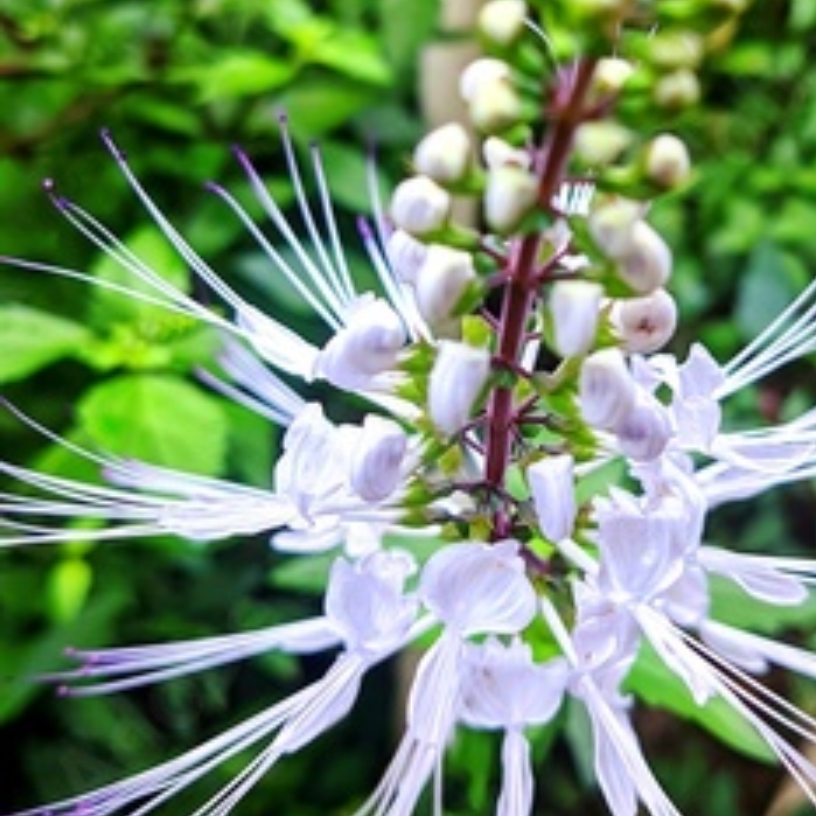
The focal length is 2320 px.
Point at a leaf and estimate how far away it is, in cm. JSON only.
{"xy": [155, 422], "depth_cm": 54.2}
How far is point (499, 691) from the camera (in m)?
0.46
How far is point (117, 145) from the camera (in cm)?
63.8
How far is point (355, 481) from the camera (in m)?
0.45
